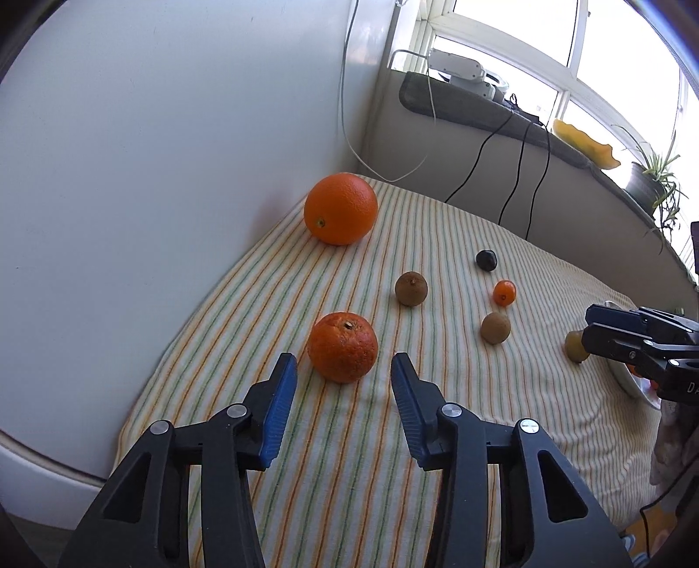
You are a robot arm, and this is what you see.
what is distance of point 348,291 to the camera
roughly 20.1 centimeters
Of the small orange at 504,292 and the reddish tangerine at 342,347, which is a longer way from the camera?
the small orange
Who's closer to the camera, the striped cloth at 349,480 or point 229,243?
the striped cloth at 349,480
